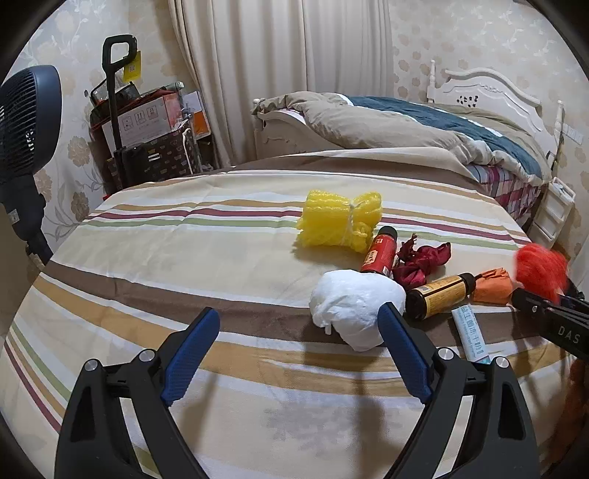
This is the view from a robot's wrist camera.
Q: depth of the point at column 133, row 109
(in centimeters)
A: 64.0
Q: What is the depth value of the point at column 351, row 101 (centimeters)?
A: 92.5
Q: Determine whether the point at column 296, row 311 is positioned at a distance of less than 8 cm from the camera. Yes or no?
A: no
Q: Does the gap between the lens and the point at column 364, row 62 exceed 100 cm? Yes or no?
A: yes
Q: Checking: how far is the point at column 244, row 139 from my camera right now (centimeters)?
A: 173.3
